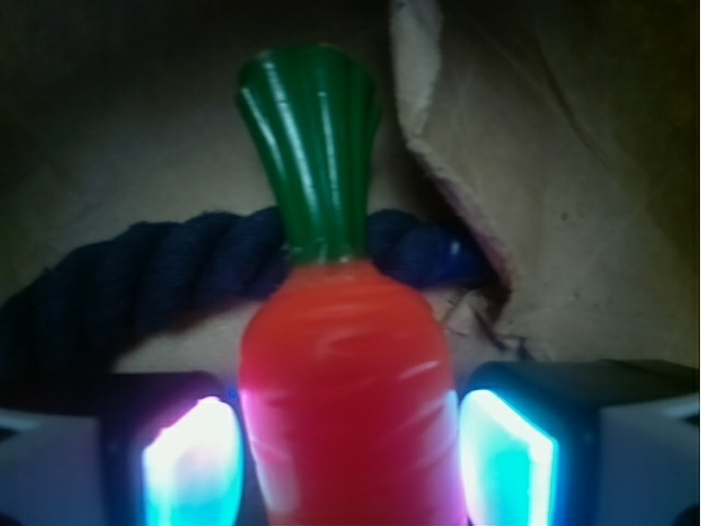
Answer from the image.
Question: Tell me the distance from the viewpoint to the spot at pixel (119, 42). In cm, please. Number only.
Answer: 7.3

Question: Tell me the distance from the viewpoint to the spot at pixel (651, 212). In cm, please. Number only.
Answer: 8.4

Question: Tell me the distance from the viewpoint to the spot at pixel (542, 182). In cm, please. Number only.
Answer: 8.3

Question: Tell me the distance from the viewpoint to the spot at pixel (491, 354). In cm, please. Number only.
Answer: 7.8

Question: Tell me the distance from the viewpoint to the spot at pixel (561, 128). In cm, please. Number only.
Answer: 8.6

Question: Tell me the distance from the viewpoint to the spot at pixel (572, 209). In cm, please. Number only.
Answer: 8.4

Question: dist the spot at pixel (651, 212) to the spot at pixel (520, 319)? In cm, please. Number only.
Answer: 4.7

